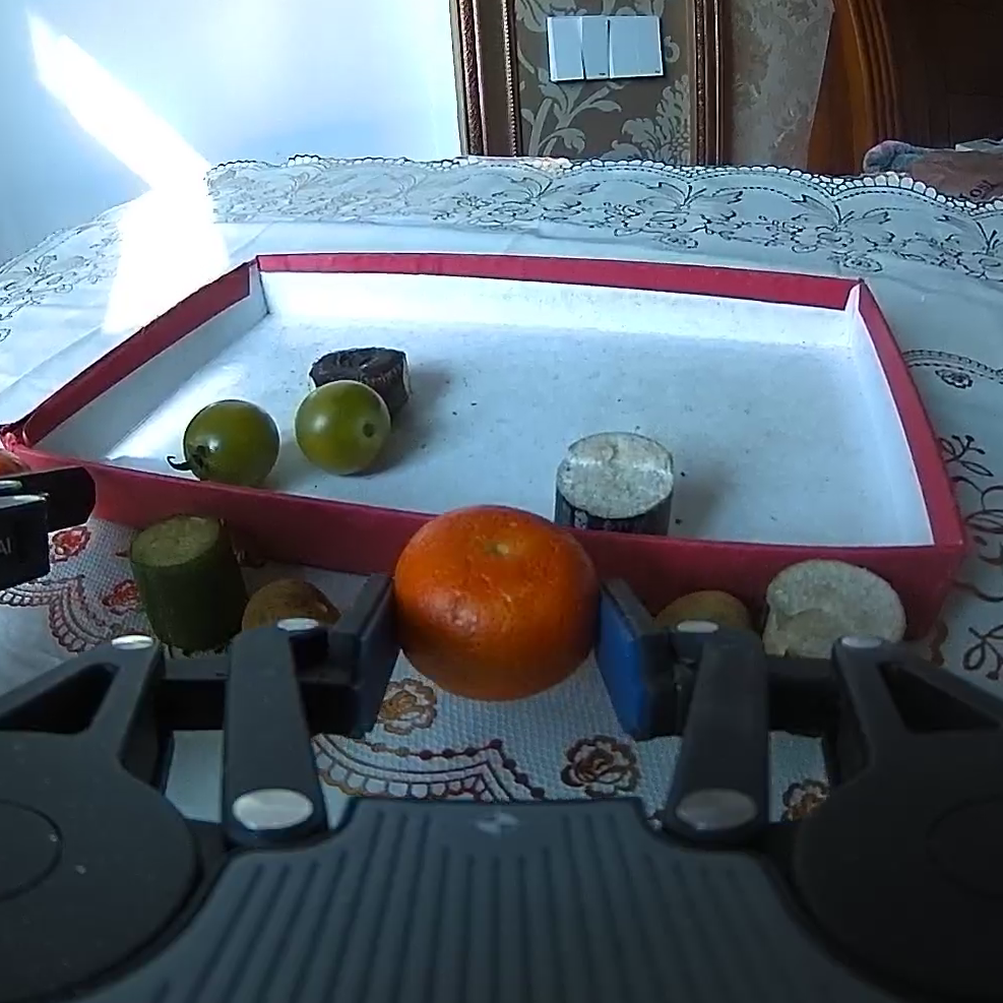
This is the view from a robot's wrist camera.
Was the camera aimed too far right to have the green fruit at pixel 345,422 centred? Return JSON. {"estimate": "yes"}
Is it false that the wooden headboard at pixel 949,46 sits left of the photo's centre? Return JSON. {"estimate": "yes"}
